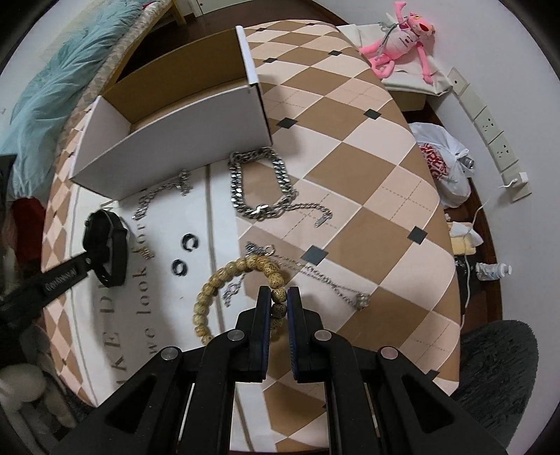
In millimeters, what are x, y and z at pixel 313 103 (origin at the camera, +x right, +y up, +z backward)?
(34, 131, -179)

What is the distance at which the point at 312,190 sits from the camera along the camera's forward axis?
16.1cm

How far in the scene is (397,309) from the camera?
0.136m

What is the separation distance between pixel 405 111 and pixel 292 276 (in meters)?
0.830

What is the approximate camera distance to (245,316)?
9.7cm

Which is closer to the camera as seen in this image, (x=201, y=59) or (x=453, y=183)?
(x=201, y=59)

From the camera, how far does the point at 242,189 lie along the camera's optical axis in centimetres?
16.9

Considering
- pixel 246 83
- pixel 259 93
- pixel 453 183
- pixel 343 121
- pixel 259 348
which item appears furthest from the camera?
pixel 453 183

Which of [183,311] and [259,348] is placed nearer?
[259,348]

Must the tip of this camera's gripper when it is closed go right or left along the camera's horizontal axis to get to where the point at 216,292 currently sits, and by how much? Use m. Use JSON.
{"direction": "left", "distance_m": 0.047}

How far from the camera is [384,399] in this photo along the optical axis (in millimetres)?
46

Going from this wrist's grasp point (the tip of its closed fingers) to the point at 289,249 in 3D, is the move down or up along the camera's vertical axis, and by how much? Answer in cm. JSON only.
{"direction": "up", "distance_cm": 2.9}

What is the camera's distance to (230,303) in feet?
0.501

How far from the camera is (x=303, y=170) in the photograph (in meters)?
0.165

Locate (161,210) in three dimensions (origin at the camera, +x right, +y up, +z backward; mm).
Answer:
(-107, 26, -176)

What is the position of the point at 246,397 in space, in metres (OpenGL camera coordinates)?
(-0.025, -0.127, -0.136)

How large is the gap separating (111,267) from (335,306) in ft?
0.651

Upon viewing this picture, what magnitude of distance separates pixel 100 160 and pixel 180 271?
11.5cm

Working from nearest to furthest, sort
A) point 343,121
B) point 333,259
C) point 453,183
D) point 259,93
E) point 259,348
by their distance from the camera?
point 259,348 → point 259,93 → point 333,259 → point 343,121 → point 453,183

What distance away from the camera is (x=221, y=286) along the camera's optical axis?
0.499 feet

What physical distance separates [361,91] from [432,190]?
124 mm

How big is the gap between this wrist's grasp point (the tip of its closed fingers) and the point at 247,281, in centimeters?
3.5

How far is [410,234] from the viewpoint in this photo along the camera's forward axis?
144mm

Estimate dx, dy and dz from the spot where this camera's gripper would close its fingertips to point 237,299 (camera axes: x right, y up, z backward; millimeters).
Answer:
(-31, -8, -23)

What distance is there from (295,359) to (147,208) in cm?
18.7

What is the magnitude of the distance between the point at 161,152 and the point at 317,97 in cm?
15.5

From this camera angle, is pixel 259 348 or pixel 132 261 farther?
pixel 132 261
